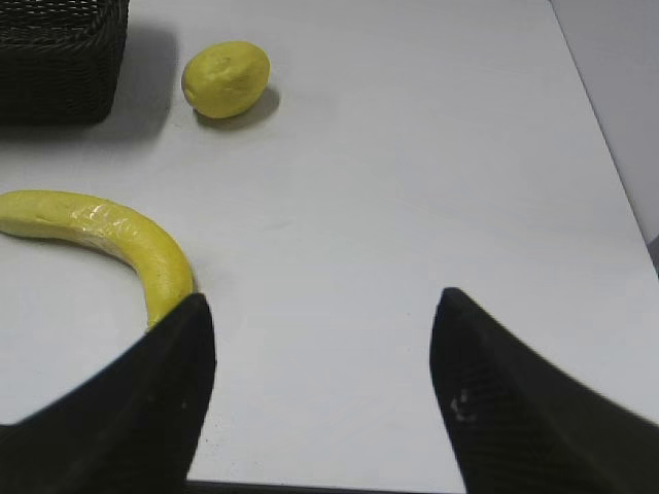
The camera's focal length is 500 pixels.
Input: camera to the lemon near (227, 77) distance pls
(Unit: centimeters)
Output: 46.9 cm.
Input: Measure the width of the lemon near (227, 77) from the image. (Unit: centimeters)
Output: 9.0 cm.
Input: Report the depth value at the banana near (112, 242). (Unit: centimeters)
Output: 37.0 cm.
